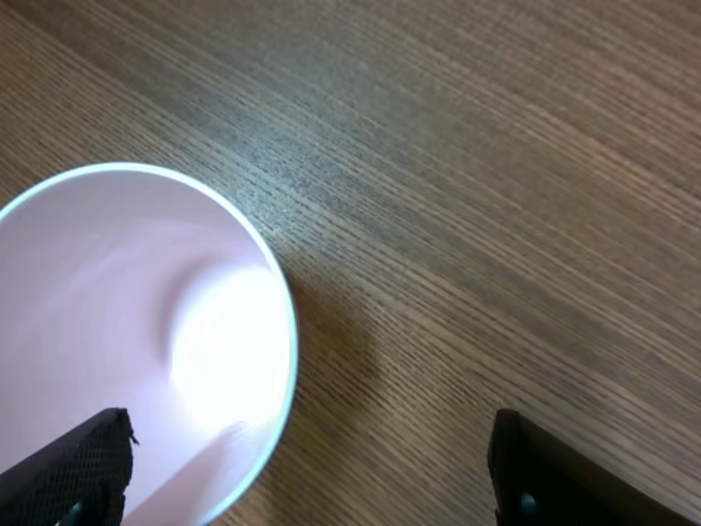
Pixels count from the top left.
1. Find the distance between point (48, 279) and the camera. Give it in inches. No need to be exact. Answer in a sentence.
Looking through the camera, point (48, 279) is about 5 in away.
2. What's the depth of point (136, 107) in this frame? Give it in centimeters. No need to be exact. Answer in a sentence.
Point (136, 107) appears at a camera distance of 19 cm.
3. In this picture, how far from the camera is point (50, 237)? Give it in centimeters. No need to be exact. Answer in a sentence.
Looking through the camera, point (50, 237) is about 11 cm away.
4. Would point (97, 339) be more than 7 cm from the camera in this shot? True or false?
True
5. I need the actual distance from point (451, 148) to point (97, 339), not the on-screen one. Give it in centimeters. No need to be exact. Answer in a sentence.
distance from point (451, 148) to point (97, 339) is roughly 14 cm
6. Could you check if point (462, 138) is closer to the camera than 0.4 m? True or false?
True
